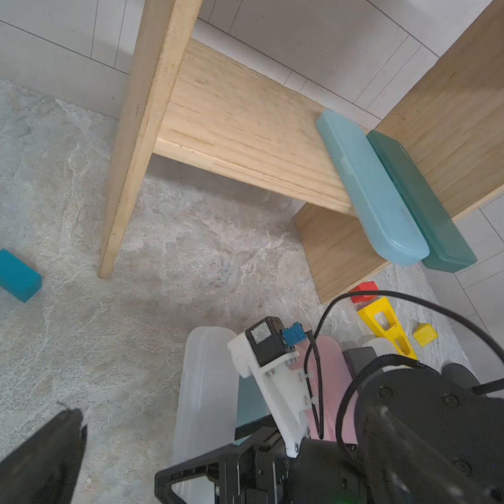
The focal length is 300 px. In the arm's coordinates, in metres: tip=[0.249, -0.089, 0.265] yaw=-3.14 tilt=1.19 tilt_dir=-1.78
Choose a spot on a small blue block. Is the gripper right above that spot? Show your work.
Small blue block: pixel (10, 273)
Where the gripper would land: (98, 475)
Error right in the image ≈ -0.131 m
Error up in the image ≈ 0.157 m
Image right, in the arm's axes = (cos(yaw), sin(yaw)) = (cos(-3.14), sin(-3.14)) = (-1.000, -0.002)
Image up, in the arm's axes = (-sin(yaw), cos(yaw)) = (0.002, -1.000)
Move = error right × image right + error up × image up = -0.131 × (-1.000, -0.002) + 0.157 × (0.002, -1.000) = (0.131, -0.157) m
Target = tip + move = (0.249, -0.089) + (0.131, -0.157) = (0.380, -0.246) m
Length of the move = √(0.131² + (-0.157)²) = 0.204 m
Lined up (within 0.02 m)? 0.204 ≥ 0.02, so no
